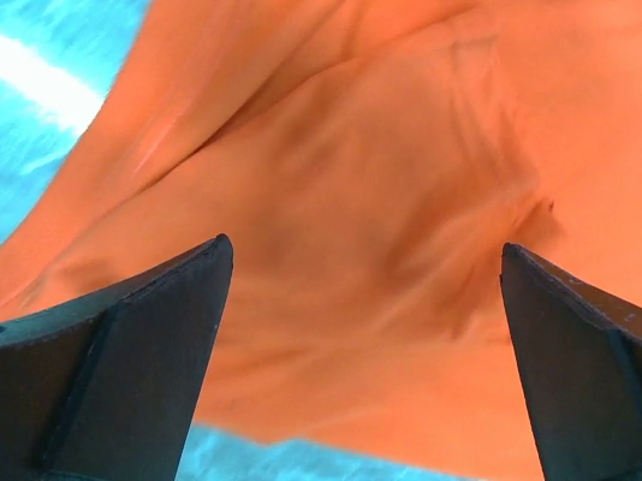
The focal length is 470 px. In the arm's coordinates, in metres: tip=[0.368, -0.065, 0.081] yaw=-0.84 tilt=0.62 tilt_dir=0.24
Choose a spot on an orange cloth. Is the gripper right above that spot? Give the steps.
Orange cloth: at (364, 90)
Where the gripper would land: (321, 185)
Error right in the image ≈ 0.019 m
Error up in the image ≈ 0.041 m
Image right, in the arm's axes = (cos(yaw), sin(yaw)) = (cos(-0.84), sin(-0.84)) = (0.667, -0.745)
Image up, in the arm's axes = (-sin(yaw), cos(yaw)) = (0.745, 0.667)
Move = error right × image right + error up × image up = 0.019 × (0.667, -0.745) + 0.041 × (0.745, 0.667) = (0.043, 0.013) m
New position = tip + move = (0.368, -0.065) + (0.043, 0.013) = (0.411, -0.052) m
Distance to move = √(0.043² + 0.013²) = 0.045 m
Lined up (within 0.02 m)? 0.045 ≥ 0.02, so no
